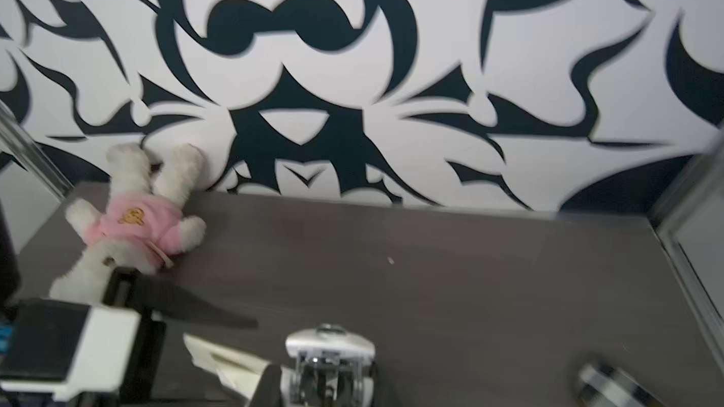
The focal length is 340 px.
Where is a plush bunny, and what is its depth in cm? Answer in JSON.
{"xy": [141, 231], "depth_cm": 54.9}
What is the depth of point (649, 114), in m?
0.435
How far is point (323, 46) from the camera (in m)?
0.470
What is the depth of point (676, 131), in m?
0.443
